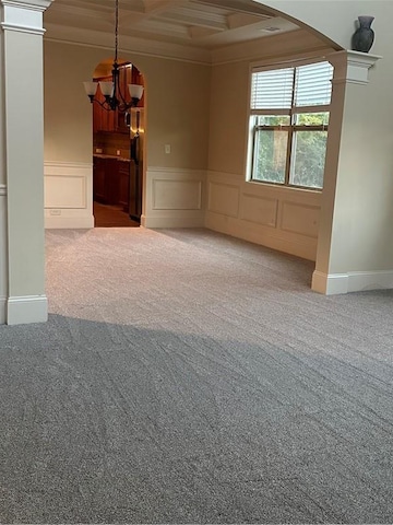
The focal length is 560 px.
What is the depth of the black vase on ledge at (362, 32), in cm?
466.8
